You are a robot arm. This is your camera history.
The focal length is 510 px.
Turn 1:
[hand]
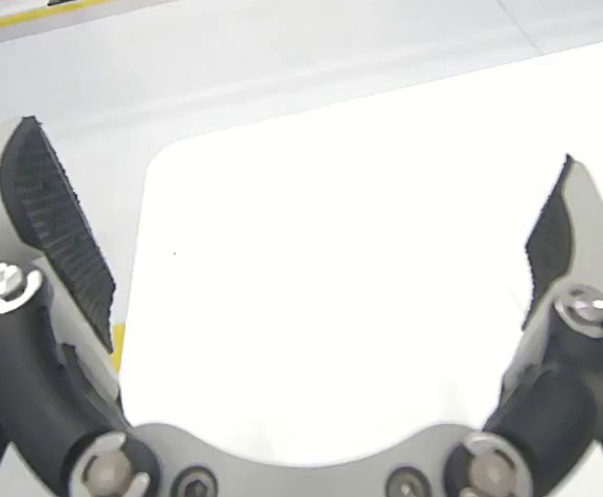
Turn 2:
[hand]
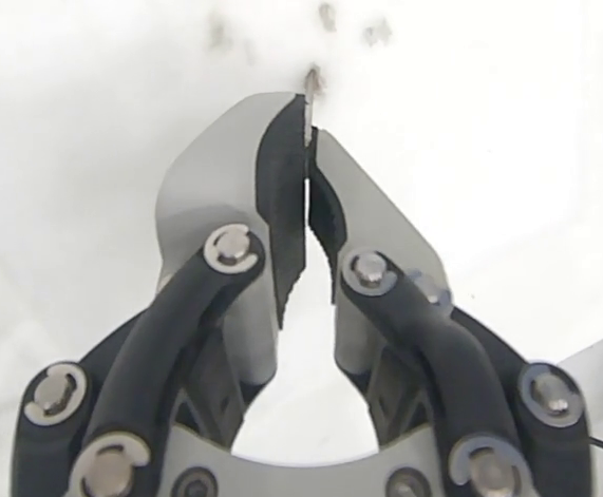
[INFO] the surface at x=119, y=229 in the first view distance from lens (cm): 131
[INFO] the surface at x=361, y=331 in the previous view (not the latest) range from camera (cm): 30
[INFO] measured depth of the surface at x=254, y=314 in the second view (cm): 9
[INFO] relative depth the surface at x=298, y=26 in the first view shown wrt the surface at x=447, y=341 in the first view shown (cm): 136
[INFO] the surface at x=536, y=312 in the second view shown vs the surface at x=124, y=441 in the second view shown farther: surface at x=536, y=312 in the second view shown
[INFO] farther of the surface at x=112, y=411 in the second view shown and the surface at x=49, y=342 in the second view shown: surface at x=49, y=342 in the second view shown
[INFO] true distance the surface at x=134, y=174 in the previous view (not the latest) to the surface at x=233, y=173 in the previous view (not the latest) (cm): 111
